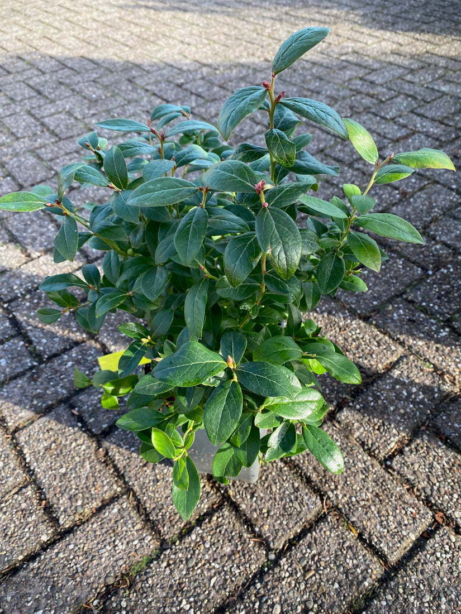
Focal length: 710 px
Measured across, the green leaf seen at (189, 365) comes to 1.5 inches.
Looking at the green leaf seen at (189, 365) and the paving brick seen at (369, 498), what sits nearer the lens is the green leaf.
